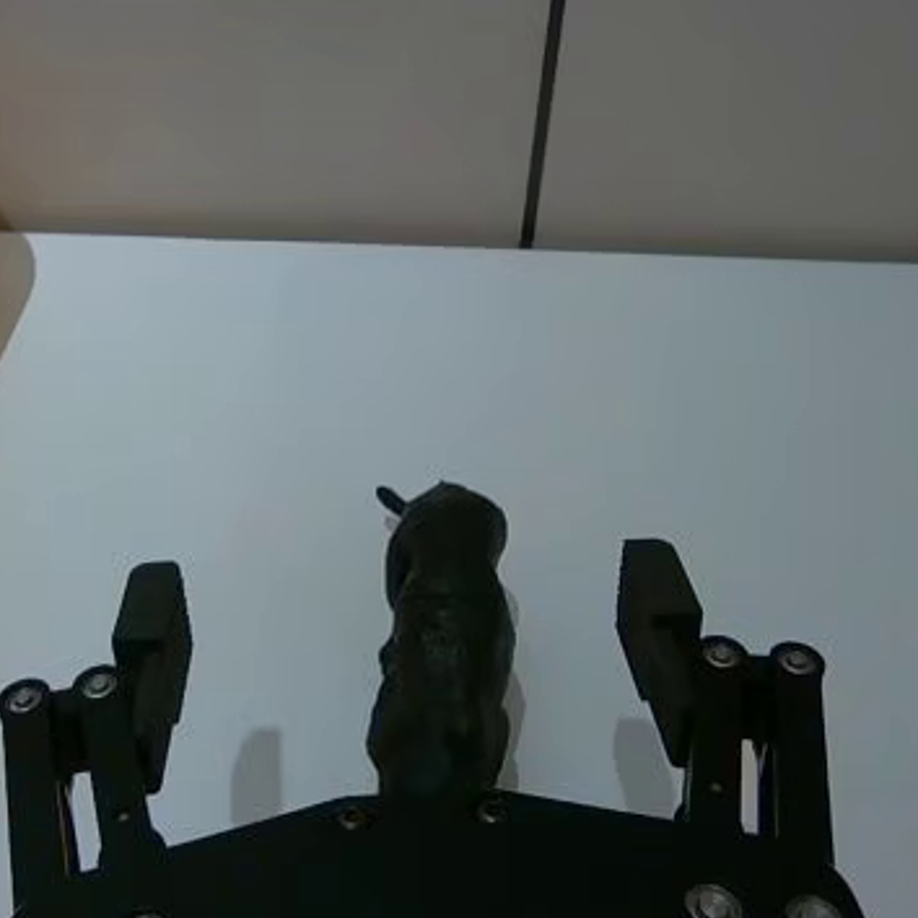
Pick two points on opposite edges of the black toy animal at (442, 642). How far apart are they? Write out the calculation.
Real size ≈ 2.4 cm
Endpoints: (387, 639), (514, 646)
Apparent size = √((514 - 387)² + (646 - 639)²) = 127 px
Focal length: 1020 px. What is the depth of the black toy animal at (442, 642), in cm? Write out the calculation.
Depth = focal length × real size / apparent size = 1020 × 2.4 / 127 = 19.3 cm
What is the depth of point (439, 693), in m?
0.18
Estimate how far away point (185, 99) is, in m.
0.33
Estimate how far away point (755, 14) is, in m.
0.30
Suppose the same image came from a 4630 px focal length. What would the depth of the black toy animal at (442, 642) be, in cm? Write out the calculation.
Depth = focal length × real size / apparent size = 4630 × 2.4 / 127 = 87.5 cm
